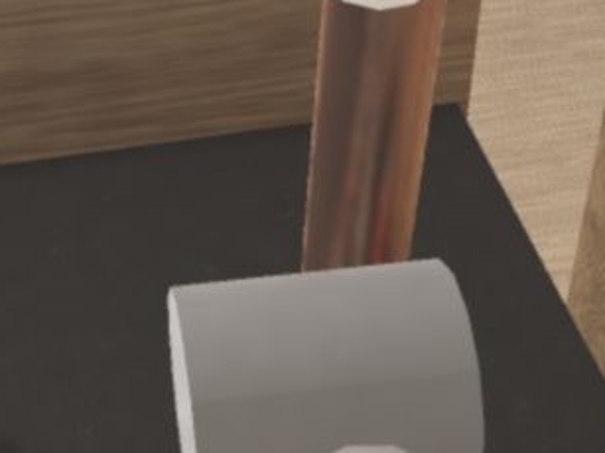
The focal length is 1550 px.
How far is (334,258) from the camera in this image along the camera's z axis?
2.616 ft

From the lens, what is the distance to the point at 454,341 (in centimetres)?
59.1

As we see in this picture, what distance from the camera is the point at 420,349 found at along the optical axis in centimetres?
58.8

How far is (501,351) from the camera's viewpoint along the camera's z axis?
1118mm
